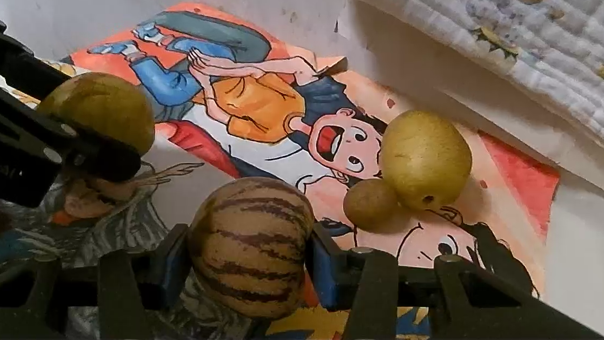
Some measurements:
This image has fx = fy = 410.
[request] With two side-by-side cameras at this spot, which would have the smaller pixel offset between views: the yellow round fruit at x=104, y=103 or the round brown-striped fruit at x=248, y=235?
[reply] the yellow round fruit
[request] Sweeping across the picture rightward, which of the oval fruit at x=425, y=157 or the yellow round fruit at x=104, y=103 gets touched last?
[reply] the oval fruit
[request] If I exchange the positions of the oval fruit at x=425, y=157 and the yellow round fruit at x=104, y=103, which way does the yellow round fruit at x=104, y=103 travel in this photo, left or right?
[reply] right
